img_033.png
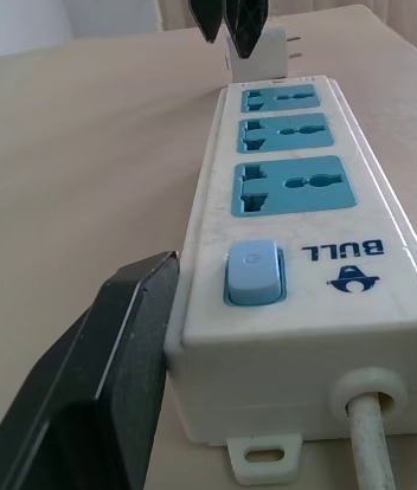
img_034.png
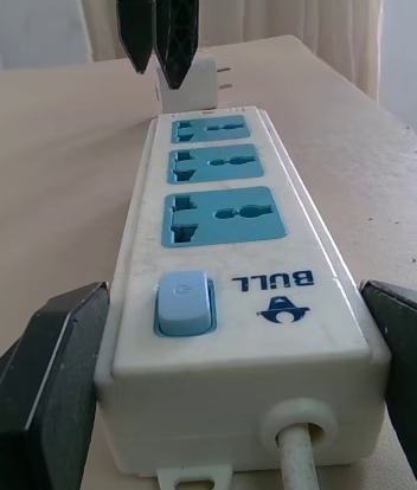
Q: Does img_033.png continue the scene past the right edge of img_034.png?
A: No.
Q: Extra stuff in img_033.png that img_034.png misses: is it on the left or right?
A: Left.
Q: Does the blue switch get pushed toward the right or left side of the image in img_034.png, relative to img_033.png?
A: Left.
